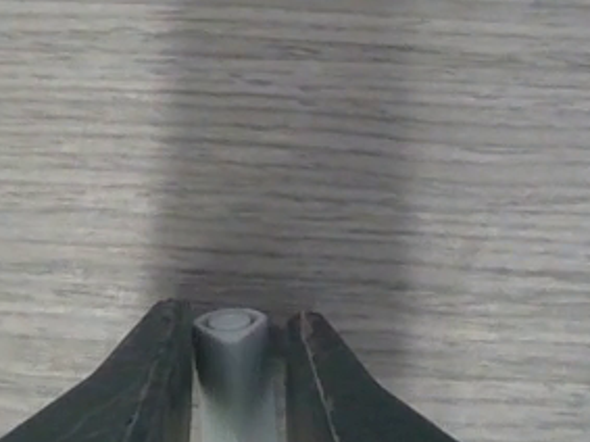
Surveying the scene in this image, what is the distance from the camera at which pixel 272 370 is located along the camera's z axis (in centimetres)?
14.4

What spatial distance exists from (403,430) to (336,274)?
5.8cm

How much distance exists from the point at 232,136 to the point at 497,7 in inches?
1.76

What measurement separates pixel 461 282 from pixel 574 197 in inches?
0.88

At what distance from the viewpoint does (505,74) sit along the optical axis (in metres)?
0.140

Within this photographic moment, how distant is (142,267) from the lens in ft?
0.486

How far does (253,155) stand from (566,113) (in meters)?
0.049

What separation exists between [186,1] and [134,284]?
0.154 ft

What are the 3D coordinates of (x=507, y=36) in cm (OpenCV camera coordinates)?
(3.2, -2.8, 13.9)

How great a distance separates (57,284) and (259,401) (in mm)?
40

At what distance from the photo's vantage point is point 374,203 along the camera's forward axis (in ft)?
0.478

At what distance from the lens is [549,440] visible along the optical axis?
15.8 centimetres

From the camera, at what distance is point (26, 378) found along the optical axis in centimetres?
15.4

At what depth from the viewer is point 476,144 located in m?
0.143

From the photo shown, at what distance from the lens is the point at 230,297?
15.0cm

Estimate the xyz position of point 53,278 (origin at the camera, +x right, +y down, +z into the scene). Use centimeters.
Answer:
(-4.0, 1.0, 14.9)

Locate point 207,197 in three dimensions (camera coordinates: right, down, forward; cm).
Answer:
(-1.4, -0.4, 14.5)

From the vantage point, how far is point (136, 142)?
0.467 feet
